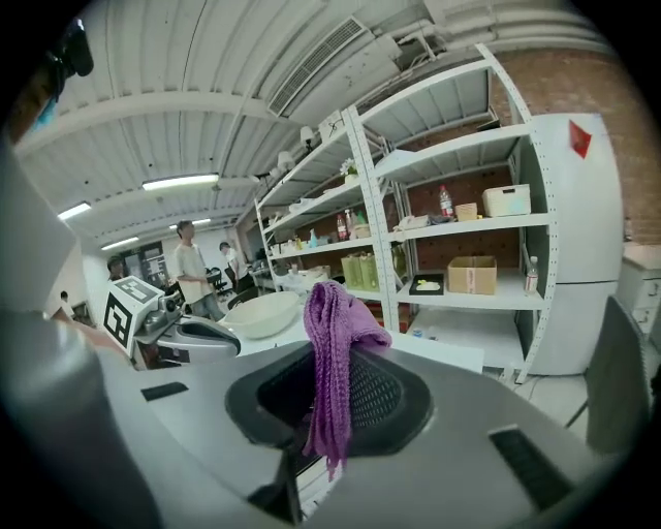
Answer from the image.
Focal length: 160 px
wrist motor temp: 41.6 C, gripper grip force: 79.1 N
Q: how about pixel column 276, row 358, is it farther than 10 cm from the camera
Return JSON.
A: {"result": false}
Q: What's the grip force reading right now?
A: The grip force reads 79.1 N.
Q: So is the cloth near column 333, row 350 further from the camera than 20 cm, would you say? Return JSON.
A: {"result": false}
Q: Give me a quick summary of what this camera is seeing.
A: A fisheye wrist view of a gripper with a purple cloth in front of it, in a workshop-like room with white metal shelving, a fridge and a few people in the background.
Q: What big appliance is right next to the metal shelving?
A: A white fridge
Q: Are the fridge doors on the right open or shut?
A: The fridge doors are shut.
